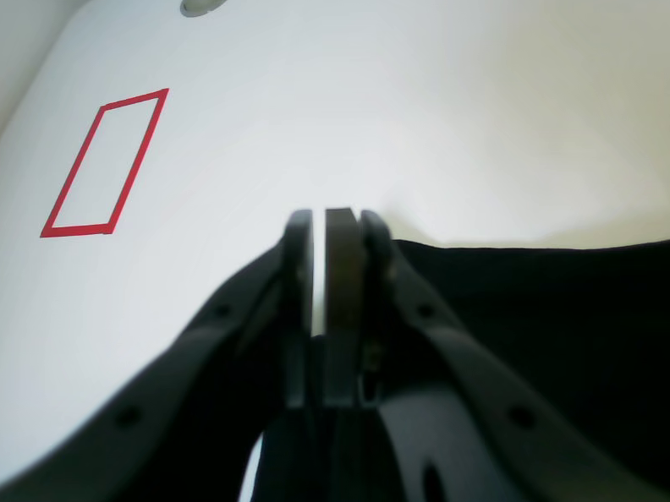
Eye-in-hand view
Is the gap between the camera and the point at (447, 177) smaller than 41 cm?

yes

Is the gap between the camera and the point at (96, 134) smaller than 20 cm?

no

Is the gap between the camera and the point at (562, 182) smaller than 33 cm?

yes

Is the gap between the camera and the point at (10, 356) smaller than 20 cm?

no

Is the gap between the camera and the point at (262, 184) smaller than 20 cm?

no

